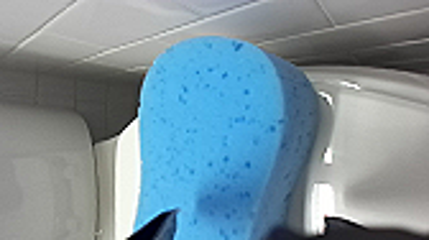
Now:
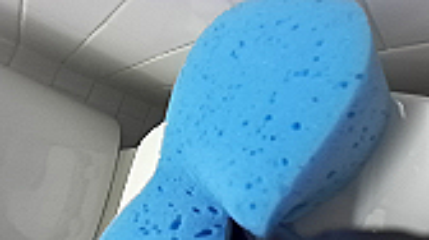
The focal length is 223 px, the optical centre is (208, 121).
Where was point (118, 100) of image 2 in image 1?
[72, 90]
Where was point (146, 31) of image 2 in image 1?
[88, 35]
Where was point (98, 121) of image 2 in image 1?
[60, 122]
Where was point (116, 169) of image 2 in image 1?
[95, 163]
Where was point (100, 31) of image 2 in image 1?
[34, 38]
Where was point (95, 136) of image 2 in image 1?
[64, 138]
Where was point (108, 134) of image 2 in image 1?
[75, 132]
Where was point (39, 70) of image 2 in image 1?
out of view
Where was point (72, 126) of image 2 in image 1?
[36, 136]
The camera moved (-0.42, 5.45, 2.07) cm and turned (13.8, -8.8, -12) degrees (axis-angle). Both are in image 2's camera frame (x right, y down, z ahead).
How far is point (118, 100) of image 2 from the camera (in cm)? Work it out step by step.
In image 1: (72, 90)
Lens distortion: small
Without the rotation = (72, 90) rotated by (-13.8, 8.8, 12) degrees = (120, 122)
Parallax in y = 122 - 100 = 22 px
Pixels from centre = 122 - 121 = 1 px
Depth = (focal length × move down - pixels from centre × move ahead) / parallax = (223 × 5.45 - 1 × 2.07) / 22 = (1215.35 - 2.07) / 22 = 1213.28 / 22 = 55.1 cm
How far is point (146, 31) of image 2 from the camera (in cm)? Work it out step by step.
In image 1: (88, 35)
Lens distortion: small
Without the rotation = (88, 35) rotated by (-13.8, 8.8, 12) degrees = (148, 79)
Parallax in y = 79 - 31 = 48 px
Pixels from centre = 79 - 121 = -42 px
Depth = (focal length × move down - pixels from centre × move ahead) / parallax = (223 × 5.45 - (-42) × 2.07) / 48 = (1215.35 - (-86.94)) / 48 = 1302.29 / 48 = 27.1 cm
